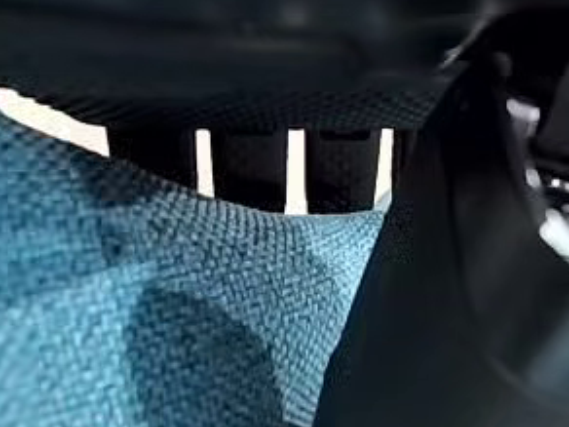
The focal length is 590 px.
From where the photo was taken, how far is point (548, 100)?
0.060 m

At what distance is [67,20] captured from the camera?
59 millimetres

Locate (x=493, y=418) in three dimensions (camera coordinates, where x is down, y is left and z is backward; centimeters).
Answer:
(2.1, -2.2, -6.0)

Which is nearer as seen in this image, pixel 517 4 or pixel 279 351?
pixel 517 4

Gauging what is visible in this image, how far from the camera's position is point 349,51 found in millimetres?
60

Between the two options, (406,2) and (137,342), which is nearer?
(406,2)

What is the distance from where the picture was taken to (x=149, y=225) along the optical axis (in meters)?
0.094

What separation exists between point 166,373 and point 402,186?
0.157ft

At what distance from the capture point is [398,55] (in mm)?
61

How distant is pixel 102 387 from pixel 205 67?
52 mm

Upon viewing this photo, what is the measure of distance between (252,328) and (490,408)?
4.3 cm

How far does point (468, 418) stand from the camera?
2.46 inches

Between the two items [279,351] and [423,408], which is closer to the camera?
[423,408]

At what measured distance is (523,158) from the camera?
5.5 centimetres

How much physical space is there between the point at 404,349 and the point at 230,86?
3.7 cm

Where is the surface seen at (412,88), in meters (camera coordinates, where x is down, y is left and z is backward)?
(-0.015, -0.016, -0.072)

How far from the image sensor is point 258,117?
0.266 ft

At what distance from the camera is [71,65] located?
0.067 m

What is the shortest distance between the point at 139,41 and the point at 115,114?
0.024 m

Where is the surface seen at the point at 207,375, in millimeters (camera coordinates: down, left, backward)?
(25, 12, -94)
